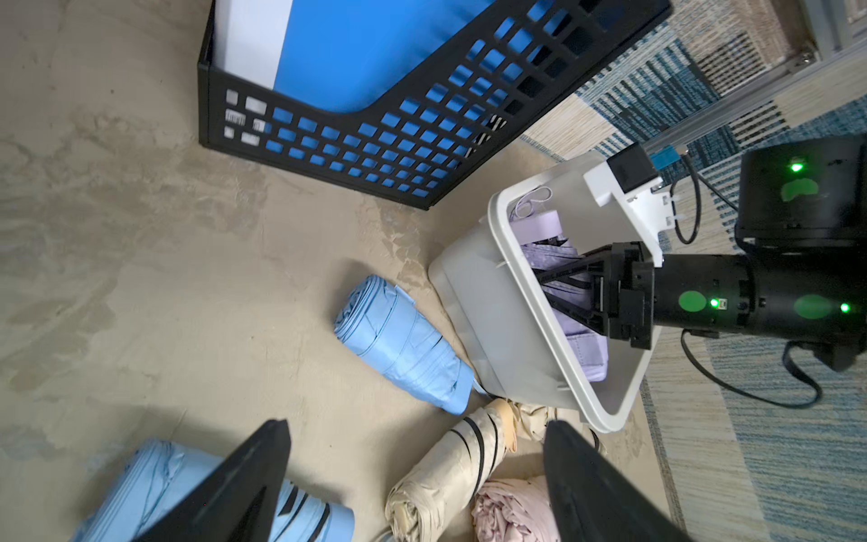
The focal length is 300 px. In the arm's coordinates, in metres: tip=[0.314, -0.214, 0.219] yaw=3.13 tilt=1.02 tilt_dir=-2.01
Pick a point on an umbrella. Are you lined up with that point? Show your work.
Umbrella: at (586, 347)
Where the gripper would land if lowered straight down: (281, 419)
Error right in the picture: about 0.246 m
Error up in the picture: about 0.058 m
Picture right, in the arm's axes = (cos(yaw), sin(yaw)) = (cos(3.13), sin(3.13)) = (-1.000, 0.012)
Picture up, in the arm's axes = (-sin(yaw), cos(yaw)) = (-0.012, -1.000)
Move = error right * picture right + error up * picture up = 0.246 * (-1.000, 0.012) + 0.058 * (-0.012, -1.000) = (-0.247, -0.055) m
Goal = tip + move = (0.314, -0.214) + (-0.247, -0.055) = (0.067, -0.269) m
Distance to move = sqrt((-0.247)^2 + (-0.055)^2) = 0.253 m
Lined up (within 0.02 m)? 0.253 >= 0.02, so no
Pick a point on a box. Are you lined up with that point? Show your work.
Box: at (468, 301)
Where the gripper would land if lowered straight down: (281, 419)
Error right in the picture: about 0.162 m
Error up in the picture: about 0.107 m
Picture right, in the arm's axes = (cos(yaw), sin(yaw)) = (cos(3.13), sin(3.13)) = (-1.000, 0.012)
Picture up, in the arm's axes = (-sin(yaw), cos(yaw)) = (-0.012, -1.000)
Move = error right * picture right + error up * picture up = 0.162 * (-1.000, 0.012) + 0.107 * (-0.012, -1.000) = (-0.163, -0.105) m
Goal = tip + move = (0.314, -0.214) + (-0.163, -0.105) = (0.151, -0.319) m
Distance to move = sqrt((-0.163)^2 + (-0.105)^2) = 0.194 m
Lined up (within 0.02 m)? 0.194 >= 0.02, so no
